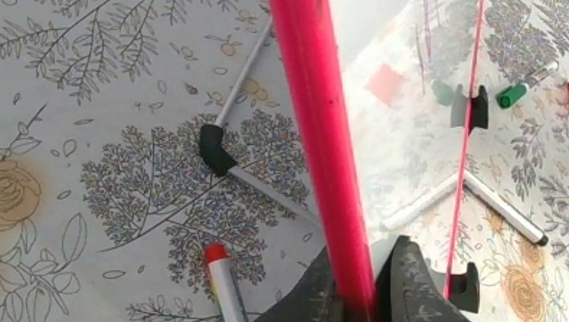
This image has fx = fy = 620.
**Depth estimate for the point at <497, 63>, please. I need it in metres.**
Approximately 0.528 metres.

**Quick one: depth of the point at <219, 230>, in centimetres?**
Around 28.8 centimetres.

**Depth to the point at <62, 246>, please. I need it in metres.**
I'd estimate 0.248 metres.

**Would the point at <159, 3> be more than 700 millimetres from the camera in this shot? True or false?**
false

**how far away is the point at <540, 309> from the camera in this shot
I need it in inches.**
It's about 15.5 inches away.

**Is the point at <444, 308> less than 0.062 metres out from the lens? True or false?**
false

